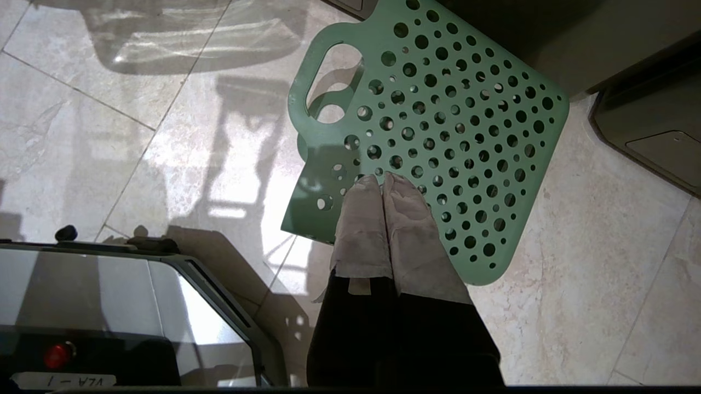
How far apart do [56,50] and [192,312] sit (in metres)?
0.632

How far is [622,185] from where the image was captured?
0.720 meters

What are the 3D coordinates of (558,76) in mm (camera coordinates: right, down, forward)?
(361, -214, 620)

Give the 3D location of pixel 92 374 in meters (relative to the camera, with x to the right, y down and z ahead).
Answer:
(-0.318, 0.215, 0.424)

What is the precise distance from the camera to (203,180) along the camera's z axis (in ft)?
2.257

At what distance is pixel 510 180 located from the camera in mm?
475

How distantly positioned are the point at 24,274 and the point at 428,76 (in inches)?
21.85

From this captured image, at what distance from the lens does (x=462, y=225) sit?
1.561 ft

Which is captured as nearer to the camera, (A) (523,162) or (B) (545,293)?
(A) (523,162)

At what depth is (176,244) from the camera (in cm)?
62.0

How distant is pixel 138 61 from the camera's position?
27.29 inches

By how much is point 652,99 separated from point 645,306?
0.417 metres

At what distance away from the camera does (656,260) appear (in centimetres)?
71.4

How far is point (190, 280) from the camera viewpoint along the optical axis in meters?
0.434

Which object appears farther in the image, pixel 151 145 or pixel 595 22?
pixel 151 145

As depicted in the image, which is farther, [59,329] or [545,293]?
[545,293]

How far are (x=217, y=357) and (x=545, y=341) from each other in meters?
0.619

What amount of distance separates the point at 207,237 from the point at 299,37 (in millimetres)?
438

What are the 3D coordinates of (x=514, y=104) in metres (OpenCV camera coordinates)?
(0.216, -0.124, 0.473)

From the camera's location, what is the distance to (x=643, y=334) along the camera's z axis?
70.4 cm

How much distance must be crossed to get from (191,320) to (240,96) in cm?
44.4
